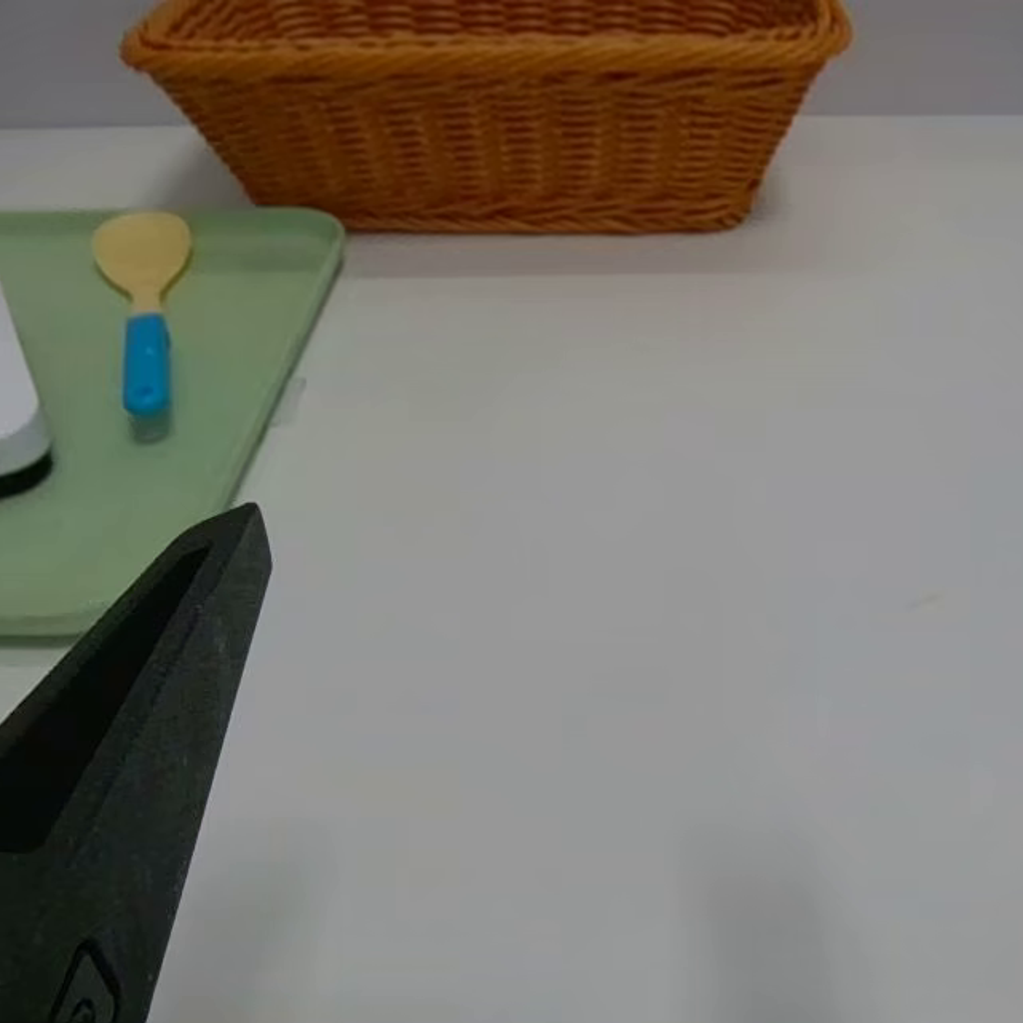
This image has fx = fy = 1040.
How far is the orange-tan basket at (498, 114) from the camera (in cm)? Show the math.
Actual size: about 24.6 cm
Opposite edges: (187, 117), (793, 117)
Size in the image = 793 - 187 = 606 px
Distance from the camera = focal length * actual size / size in the image = 1040 * 24.6 / 606 = 42.2 cm
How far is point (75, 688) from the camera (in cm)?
8.8
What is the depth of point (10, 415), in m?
0.31
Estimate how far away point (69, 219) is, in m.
0.46
